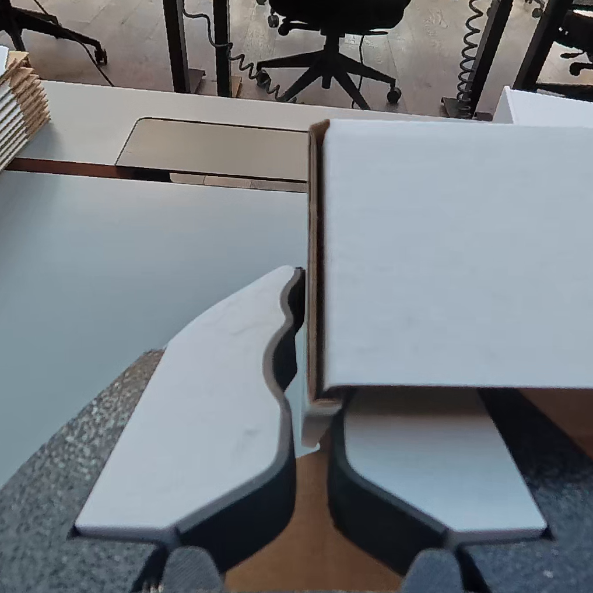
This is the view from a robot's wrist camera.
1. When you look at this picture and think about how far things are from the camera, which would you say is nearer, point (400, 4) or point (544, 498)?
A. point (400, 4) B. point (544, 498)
B
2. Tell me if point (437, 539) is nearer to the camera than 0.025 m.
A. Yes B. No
B
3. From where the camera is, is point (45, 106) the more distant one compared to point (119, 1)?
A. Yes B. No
B
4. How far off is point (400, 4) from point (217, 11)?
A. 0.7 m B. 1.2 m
A
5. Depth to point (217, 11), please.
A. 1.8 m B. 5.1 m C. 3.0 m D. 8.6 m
A
